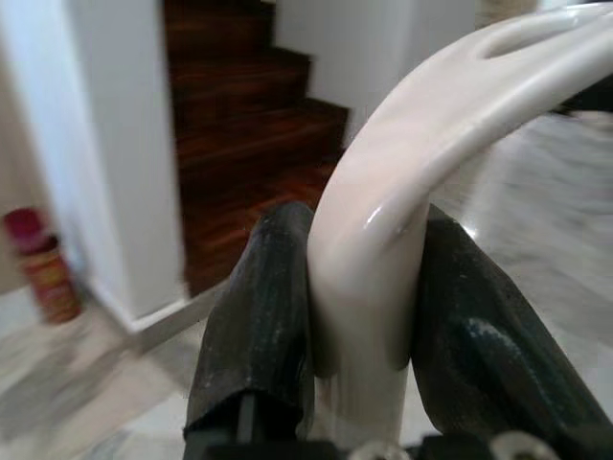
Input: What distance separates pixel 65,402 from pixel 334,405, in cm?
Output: 99.8 centimeters.
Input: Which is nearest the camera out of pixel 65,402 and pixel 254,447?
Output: Pixel 254,447.
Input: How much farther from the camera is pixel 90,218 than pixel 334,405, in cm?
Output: 77.3 centimeters.
